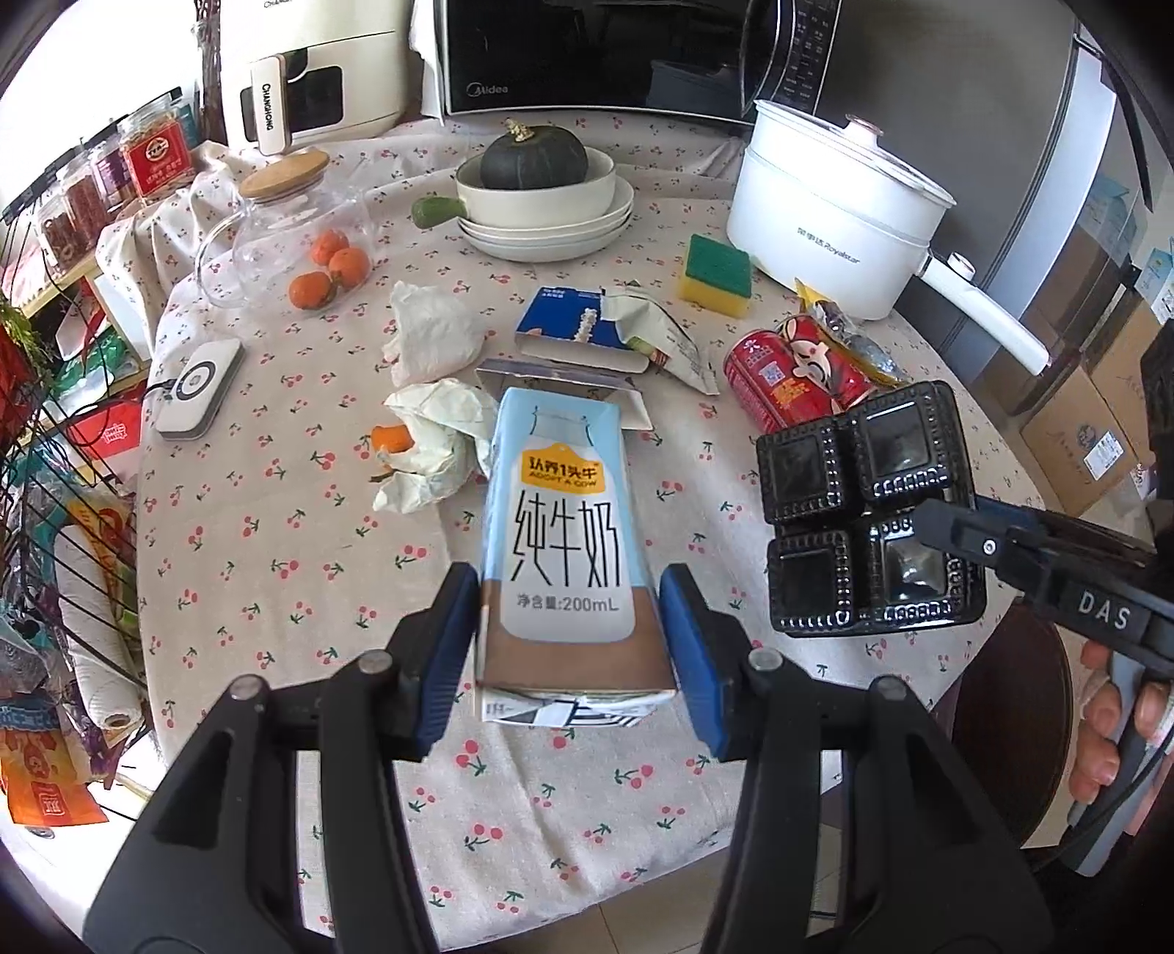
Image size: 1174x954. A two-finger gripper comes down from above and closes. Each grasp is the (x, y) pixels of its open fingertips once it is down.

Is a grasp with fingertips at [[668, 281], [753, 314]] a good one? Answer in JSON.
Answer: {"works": true}

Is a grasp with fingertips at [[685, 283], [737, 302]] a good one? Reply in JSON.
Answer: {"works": false, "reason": "too_narrow"}

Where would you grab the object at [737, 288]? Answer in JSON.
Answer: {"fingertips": [[675, 263], [752, 303]]}

